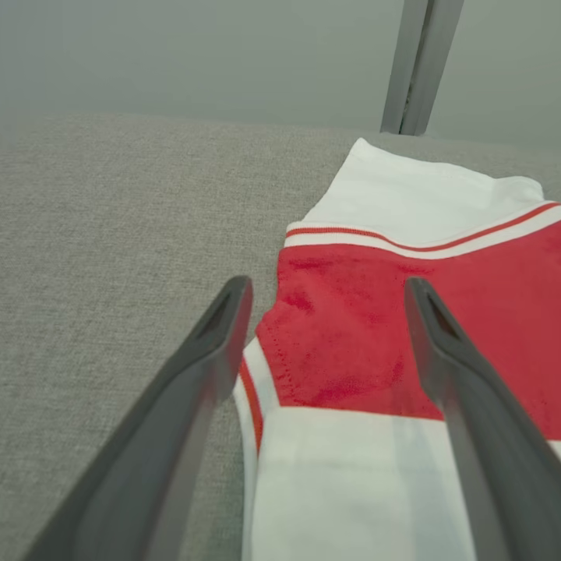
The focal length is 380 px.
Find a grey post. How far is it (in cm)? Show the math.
Location: (424, 66)
Opposite edges: (394, 60), (443, 70)
Apparent size = sqrt((443 - 394)^2 + (70 - 60)^2) = 50 px
Physical size ≈ 7.7 cm
Distance = focal length * physical size / apparent size = 380 * 7.7 / 50 = 58.5 cm
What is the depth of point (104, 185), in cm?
22.6
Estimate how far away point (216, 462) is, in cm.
12.3
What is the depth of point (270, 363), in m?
0.14
